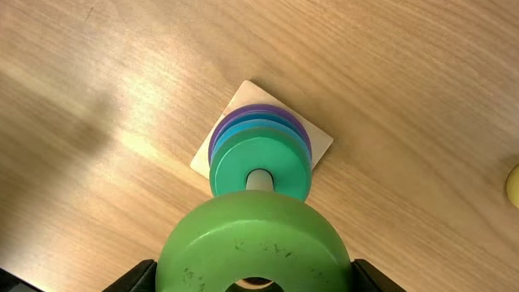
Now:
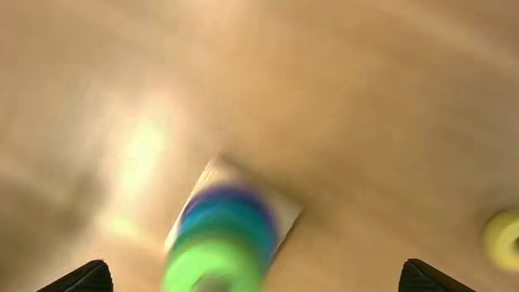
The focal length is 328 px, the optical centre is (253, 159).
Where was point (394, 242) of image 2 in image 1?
[421, 180]
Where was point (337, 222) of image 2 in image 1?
[367, 155]
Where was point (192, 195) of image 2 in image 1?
[225, 114]
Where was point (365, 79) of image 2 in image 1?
[418, 4]
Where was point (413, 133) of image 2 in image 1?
[458, 69]
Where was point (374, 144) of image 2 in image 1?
[417, 77]
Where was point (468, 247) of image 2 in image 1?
[492, 191]
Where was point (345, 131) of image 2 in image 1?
[389, 60]
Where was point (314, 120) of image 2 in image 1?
[358, 45]
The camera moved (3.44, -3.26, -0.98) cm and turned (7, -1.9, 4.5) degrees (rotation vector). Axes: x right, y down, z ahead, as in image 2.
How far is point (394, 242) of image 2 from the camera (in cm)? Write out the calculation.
In image 1: (421, 180)
Lens distortion: small
Corrected for the turn = (421, 180) rotated by (-7, 1.9, -4.5) degrees = (440, 207)
Disparity in x = 440 - 394 = 46 px
Pixels from centre = 440 - 253 = 187 px
Depth = (focal length * move right - pixels from centre * move ahead) / disparity = (328 * 3.44 - 187 * (-0.98)) / 46 = (1128.32 - (-183.26)) / 46 = 1311.58 / 46 = 28.5 cm
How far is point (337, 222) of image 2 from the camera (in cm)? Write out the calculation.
In image 1: (367, 155)
Lens distortion: small
Corrected for the turn = (367, 155) rotated by (-7, 1.9, -4.5) degrees = (381, 186)
Disparity in x = 381 - 337 = 44 px
Pixels from centre = 381 - 253 = 128 px
Depth = (focal length * move right - pixels from centre * move ahead) / disparity = (328 * 3.44 - 128 * (-0.98)) / 44 = (1128.32 - (-125.44)) / 44 = 1253.76 / 44 = 28.5 cm
